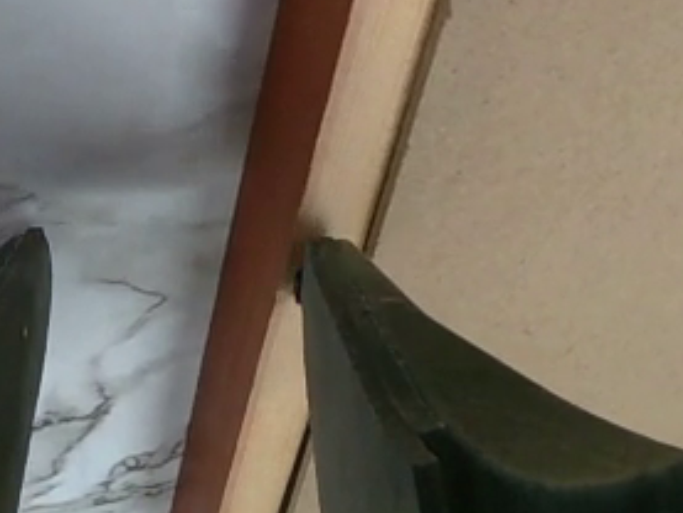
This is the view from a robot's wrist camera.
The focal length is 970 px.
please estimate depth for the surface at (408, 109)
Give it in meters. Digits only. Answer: 0.147
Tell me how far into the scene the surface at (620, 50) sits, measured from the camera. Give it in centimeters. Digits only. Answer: 16.3
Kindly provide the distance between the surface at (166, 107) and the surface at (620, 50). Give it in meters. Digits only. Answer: 0.076
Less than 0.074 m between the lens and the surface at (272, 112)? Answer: no
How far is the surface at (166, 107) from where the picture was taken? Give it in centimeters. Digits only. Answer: 14.4
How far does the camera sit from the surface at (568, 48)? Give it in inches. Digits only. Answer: 6.2
